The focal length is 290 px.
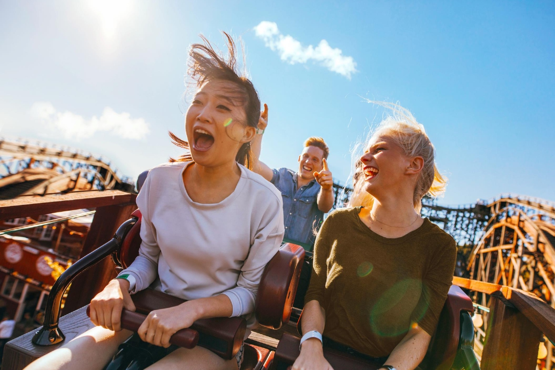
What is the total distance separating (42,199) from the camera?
4.51ft

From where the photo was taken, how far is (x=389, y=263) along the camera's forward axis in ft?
3.96

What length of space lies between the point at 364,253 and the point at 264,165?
1.80m

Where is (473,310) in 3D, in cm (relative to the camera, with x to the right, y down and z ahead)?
(73, 46, 108)

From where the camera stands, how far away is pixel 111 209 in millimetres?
2045

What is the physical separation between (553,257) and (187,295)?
7615 millimetres

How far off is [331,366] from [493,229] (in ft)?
47.1

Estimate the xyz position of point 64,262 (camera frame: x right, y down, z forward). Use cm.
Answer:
(-628, 229, 860)

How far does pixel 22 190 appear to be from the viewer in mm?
4645

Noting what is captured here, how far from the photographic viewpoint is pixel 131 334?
1079 mm

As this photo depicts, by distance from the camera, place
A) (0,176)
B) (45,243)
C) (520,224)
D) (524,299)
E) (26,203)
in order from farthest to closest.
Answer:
(45,243) → (520,224) → (0,176) → (524,299) → (26,203)

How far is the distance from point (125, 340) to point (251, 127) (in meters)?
0.93

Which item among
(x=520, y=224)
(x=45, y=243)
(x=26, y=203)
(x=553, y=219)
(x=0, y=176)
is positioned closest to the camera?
(x=26, y=203)

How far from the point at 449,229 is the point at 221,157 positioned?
72.8 ft

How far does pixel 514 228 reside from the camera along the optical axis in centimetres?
970

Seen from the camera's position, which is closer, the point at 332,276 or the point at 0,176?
the point at 332,276

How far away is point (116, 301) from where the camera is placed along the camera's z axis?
2.92ft

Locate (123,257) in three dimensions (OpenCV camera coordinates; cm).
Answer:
(-67, 31, 127)

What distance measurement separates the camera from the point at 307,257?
1641 mm

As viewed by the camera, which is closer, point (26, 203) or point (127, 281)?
point (127, 281)

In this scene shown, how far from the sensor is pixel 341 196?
5.82 ft

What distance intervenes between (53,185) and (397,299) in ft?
16.1

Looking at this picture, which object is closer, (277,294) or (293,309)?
(277,294)
